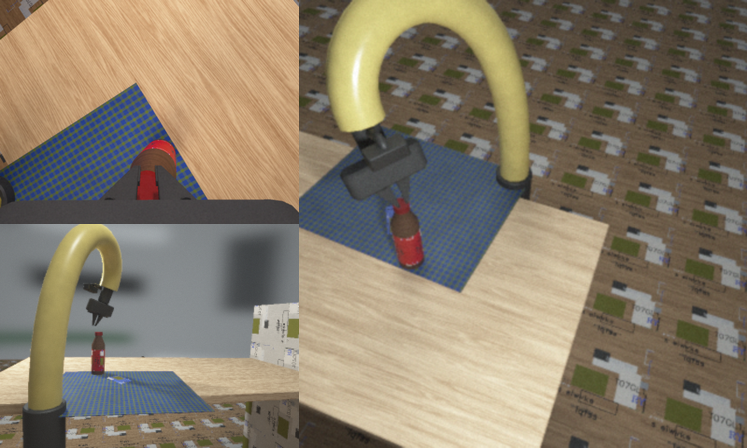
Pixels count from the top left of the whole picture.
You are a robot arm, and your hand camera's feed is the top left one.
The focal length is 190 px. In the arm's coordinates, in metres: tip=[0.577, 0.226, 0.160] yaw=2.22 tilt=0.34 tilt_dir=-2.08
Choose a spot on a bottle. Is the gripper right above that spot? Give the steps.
Bottle: at (148, 163)
Where the gripper would land: (163, 138)
Gap right in the image ~ -0.006 m
Gap up in the image ~ -0.010 m
Image right, in the arm's axes = (cos(yaw), sin(yaw)) = (cos(2.22), sin(2.22)) = (-0.605, 0.797)
Image up, in the arm's axes = (-sin(yaw), cos(yaw)) = (-0.797, -0.605)
Move = gap right * image right + gap up * image up = -0.006 * (-0.605, 0.797) + (-0.010) * (-0.797, -0.605) = (0.012, 0.001) m
Target = tip + move = (0.577, 0.226) + (0.012, 0.001) = (0.589, 0.227) m
Length of the move = sqrt(0.012**2 + 0.001**2) = 0.012 m
Lined up (within 0.02 m)? 0.012 < 0.02, so yes
